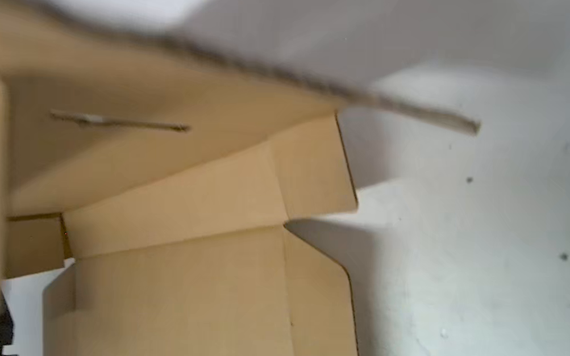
<question>distance from camera to pixel (412, 37)?</question>
<answer>19.5 cm.</answer>
<question>Quick one: depth of pixel (365, 279)?</question>
<answer>19.1 cm.</answer>
<question>need distance pixel (169, 334) to pixel (366, 327)</question>
<answer>15.1 cm.</answer>
<question>Quick one: pixel (169, 334) or pixel (494, 41), which is farther out from the camera?</question>
<answer>Pixel (169, 334).</answer>
<question>Tell which is farther away: pixel (526, 109) or pixel (366, 327).</question>
<answer>Pixel (366, 327).</answer>
<question>Tell me how far into the scene pixel (401, 5) sits, measured from the camera.</question>
<answer>20.1 cm.</answer>
